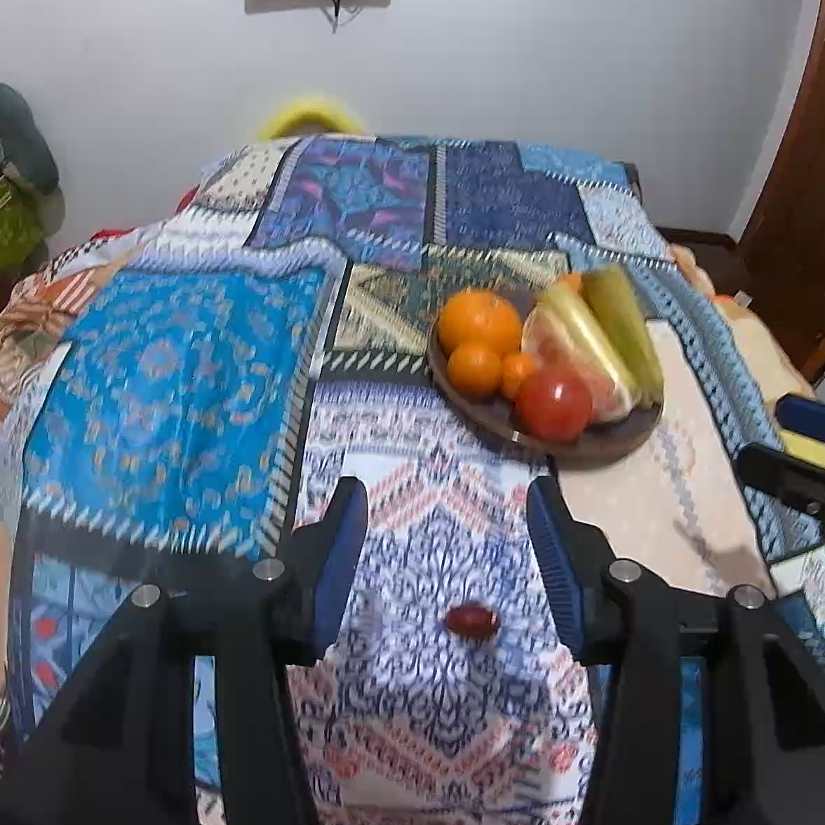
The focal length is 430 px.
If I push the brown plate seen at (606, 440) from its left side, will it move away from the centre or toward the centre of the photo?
Away from the centre.
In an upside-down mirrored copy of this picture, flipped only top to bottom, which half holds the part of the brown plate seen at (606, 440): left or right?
Right.
